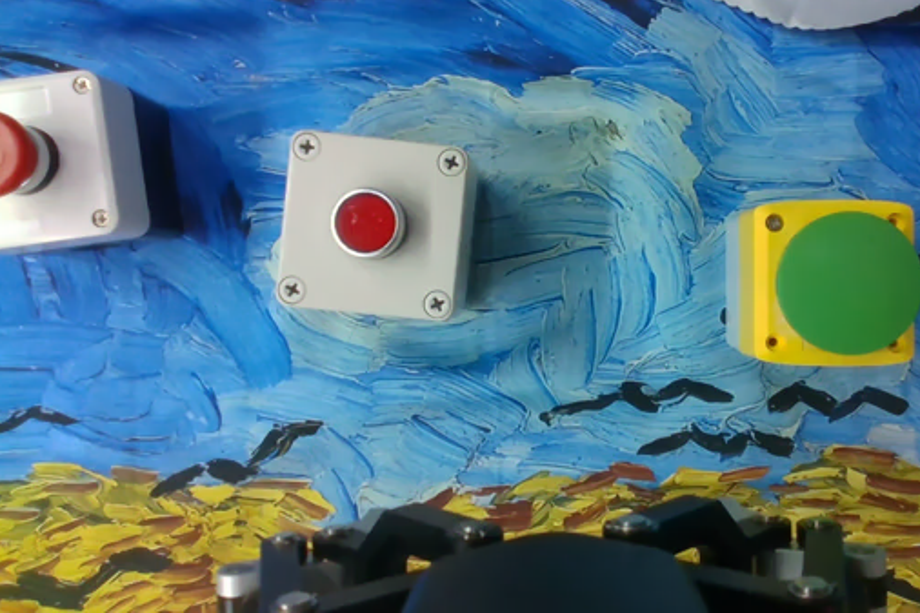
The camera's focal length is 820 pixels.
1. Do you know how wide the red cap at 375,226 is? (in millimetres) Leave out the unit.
27
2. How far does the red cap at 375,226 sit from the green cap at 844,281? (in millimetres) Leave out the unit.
194
